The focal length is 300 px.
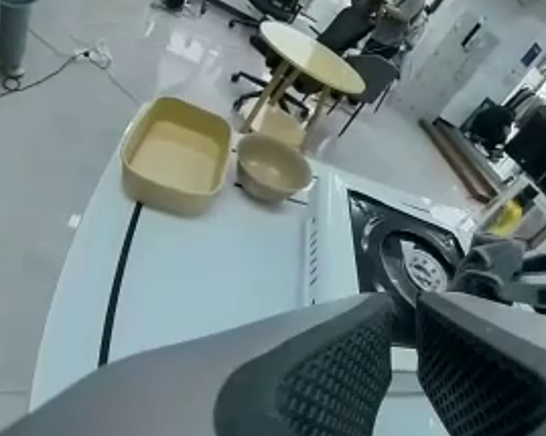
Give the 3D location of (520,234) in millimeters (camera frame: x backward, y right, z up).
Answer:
(-2877, 2842, -343)

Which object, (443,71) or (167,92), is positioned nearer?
(167,92)

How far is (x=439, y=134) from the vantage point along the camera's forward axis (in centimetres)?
416.6

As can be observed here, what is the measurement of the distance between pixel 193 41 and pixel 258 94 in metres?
0.993

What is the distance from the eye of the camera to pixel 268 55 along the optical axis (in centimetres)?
198.8

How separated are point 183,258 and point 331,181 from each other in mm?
212

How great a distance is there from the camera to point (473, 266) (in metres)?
0.291

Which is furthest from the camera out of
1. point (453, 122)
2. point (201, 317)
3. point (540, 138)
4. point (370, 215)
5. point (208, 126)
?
point (453, 122)

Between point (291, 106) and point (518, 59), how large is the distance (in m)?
4.494

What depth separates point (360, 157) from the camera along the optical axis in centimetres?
266.0

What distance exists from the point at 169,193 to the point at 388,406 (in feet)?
1.091

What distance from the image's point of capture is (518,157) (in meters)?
2.043

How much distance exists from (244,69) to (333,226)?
8.961ft

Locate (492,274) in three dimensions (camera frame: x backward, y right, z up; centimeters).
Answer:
(-27.3, 22.2, -7.3)

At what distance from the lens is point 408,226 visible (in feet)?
1.376

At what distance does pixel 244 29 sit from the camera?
3443 millimetres

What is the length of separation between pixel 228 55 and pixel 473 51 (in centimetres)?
372.2

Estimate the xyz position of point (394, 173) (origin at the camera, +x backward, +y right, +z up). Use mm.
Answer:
(-2764, 1138, 407)

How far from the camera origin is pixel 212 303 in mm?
336

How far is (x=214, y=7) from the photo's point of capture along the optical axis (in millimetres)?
3508

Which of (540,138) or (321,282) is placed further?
(540,138)

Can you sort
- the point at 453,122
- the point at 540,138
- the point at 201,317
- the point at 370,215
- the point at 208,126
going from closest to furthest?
the point at 201,317 → the point at 370,215 → the point at 208,126 → the point at 540,138 → the point at 453,122
